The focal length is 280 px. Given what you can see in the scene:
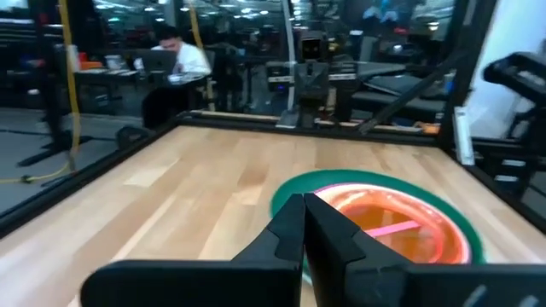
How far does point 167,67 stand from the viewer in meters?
2.095

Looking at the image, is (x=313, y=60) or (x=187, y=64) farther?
(x=187, y=64)

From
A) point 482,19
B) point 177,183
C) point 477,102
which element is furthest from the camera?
point 477,102

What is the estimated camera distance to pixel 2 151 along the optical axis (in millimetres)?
2364

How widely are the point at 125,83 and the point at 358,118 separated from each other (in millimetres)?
1695

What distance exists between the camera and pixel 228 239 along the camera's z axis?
0.351m

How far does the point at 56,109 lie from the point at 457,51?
289.9 cm

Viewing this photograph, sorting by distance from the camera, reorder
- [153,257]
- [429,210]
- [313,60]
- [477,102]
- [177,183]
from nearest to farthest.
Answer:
[153,257], [429,210], [177,183], [313,60], [477,102]

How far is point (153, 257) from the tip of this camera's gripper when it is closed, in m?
0.274

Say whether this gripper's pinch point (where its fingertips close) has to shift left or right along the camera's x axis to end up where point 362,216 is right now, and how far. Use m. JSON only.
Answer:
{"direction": "right", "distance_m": 0.107}

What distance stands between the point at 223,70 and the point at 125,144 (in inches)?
110.28

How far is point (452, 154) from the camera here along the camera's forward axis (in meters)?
0.667

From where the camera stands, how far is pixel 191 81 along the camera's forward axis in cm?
208.6

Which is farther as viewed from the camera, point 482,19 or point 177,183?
point 482,19

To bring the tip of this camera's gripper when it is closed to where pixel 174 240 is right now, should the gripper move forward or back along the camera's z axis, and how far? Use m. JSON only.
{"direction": "forward", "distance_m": 0.233}

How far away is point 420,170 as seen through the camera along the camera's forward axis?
57.7 cm

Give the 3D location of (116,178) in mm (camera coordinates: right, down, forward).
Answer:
(-275, 39, 474)

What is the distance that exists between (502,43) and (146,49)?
3.379 meters

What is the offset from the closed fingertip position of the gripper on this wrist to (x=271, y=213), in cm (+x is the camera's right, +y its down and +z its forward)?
(-1.5, 5.2, 23.1)

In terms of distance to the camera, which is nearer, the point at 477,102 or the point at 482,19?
the point at 482,19

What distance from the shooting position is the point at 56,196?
40.1 cm

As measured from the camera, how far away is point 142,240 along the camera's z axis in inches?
13.35

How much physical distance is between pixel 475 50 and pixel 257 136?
543 mm

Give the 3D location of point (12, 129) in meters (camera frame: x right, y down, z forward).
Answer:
(-2.714, -0.276, 2.819)

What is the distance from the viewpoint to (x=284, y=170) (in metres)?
0.542

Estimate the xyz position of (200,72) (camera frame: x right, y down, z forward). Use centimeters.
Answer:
(-61.3, -68.9, 226.2)

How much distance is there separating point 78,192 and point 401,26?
301.4 centimetres
